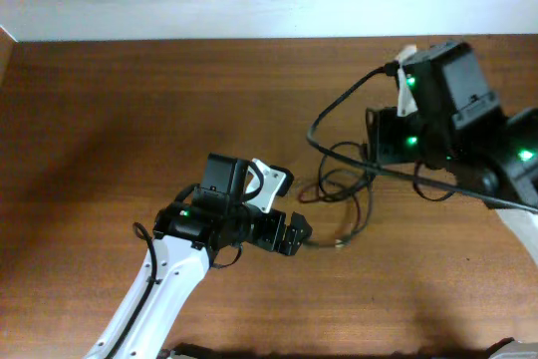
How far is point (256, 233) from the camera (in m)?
0.689
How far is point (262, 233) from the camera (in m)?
0.701
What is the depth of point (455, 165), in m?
0.398
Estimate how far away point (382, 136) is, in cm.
52.2
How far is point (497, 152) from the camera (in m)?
0.367
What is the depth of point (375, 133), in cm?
52.1
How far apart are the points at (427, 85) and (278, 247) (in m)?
0.379
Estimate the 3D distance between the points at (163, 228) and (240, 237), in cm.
14.6
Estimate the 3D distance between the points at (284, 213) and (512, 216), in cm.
38.1
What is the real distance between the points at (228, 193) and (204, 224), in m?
0.070
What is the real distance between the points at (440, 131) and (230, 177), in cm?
29.3
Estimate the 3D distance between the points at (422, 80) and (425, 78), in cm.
0.4
